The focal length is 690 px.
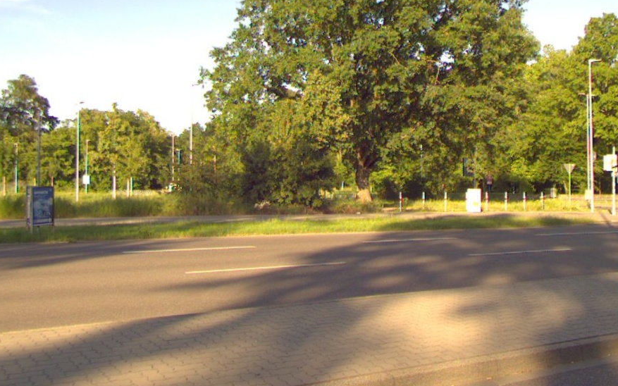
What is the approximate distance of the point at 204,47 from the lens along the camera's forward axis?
48.0 m

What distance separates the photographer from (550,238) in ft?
53.3

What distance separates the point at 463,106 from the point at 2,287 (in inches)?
1636

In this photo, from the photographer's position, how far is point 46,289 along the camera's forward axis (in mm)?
8382

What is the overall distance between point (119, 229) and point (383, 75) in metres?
28.6

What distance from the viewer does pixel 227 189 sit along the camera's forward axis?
2881 centimetres

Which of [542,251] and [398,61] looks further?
[398,61]

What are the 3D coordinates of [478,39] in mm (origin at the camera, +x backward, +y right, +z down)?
(-42197, 10242, -8957)

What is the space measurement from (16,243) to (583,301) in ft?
35.7

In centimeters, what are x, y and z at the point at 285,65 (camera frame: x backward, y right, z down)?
(-4031, -138, -716)

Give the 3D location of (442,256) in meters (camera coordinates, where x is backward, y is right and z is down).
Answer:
(-12.08, 2.27, 1.04)

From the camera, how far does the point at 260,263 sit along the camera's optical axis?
10656 mm

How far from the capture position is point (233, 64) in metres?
48.1

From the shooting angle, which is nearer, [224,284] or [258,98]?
[224,284]

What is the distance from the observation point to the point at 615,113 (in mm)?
79195

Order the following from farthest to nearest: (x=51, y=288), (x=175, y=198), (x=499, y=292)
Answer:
(x=175, y=198)
(x=51, y=288)
(x=499, y=292)

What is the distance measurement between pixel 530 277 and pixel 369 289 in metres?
2.34

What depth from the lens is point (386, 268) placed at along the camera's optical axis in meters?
10.4

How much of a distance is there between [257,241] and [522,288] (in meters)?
7.30

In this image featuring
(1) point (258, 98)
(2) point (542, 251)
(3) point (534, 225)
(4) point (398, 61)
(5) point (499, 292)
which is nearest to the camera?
(5) point (499, 292)

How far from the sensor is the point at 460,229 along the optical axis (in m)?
18.9

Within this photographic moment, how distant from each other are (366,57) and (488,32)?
29.9 ft

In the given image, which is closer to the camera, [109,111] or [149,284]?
[149,284]
